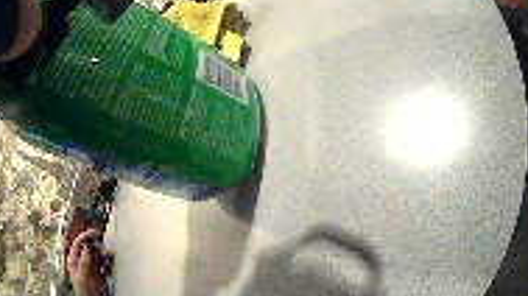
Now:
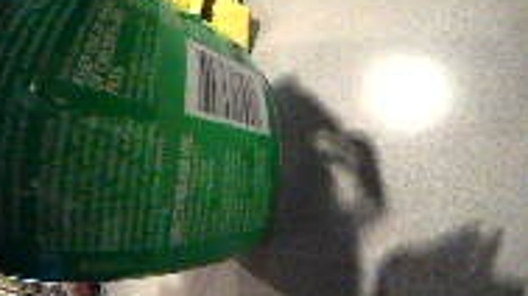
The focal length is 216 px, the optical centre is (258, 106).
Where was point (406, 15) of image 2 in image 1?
[332, 19]
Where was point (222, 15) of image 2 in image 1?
[228, 45]
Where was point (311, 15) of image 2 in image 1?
[282, 35]
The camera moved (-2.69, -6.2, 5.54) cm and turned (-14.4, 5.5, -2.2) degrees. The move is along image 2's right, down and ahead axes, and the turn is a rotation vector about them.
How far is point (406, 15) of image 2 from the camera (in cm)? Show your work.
Same point in image 1: (332, 19)
Lens distortion: too large to triangulate
Estimated depth: about 9.1 cm
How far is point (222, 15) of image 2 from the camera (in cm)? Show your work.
Same point in image 1: (228, 45)
Lens distortion: too large to triangulate
Estimated depth: about 17.6 cm
